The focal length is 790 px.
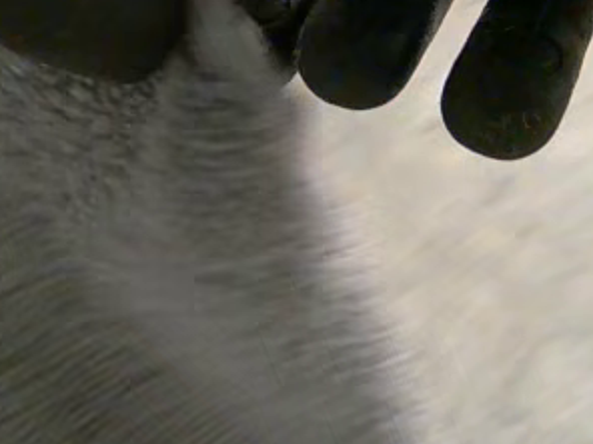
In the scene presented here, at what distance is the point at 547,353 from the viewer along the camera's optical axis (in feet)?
2.165

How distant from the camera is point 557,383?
0.651 m

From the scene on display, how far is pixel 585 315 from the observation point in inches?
26.53

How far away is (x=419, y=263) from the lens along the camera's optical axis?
0.689m

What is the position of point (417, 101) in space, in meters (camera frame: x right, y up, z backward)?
(0.115, 0.117, -0.757)

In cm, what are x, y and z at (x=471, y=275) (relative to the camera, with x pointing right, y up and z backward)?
(14.8, -4.4, -68.6)

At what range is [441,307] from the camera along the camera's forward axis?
0.674 metres

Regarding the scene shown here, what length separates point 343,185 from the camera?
0.720 metres

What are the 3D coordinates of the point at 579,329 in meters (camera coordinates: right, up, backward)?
(0.231, -0.087, -0.669)

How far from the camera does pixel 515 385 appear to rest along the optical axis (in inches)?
25.59

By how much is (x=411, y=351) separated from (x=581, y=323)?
14.3 centimetres

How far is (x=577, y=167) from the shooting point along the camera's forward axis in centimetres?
73.0

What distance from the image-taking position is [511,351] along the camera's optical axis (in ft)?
2.165
